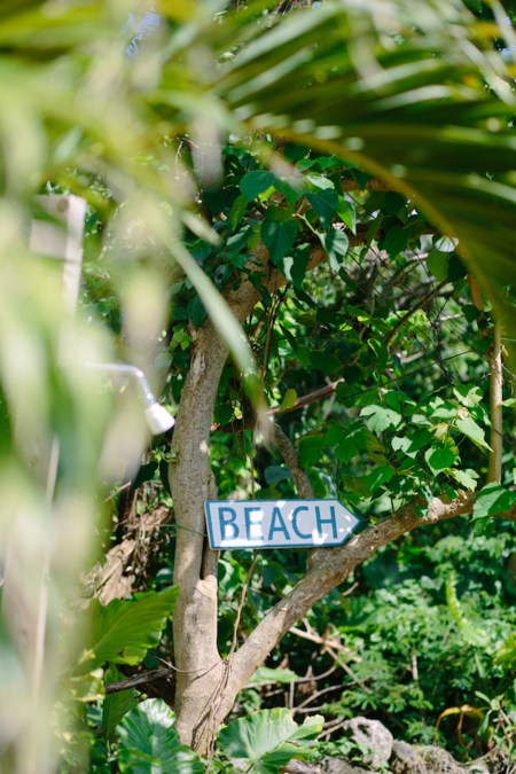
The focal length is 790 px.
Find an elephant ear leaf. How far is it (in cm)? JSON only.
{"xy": [127, 627], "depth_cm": 196.6}
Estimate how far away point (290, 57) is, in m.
1.424
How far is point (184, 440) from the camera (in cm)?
246.6
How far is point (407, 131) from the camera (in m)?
1.434
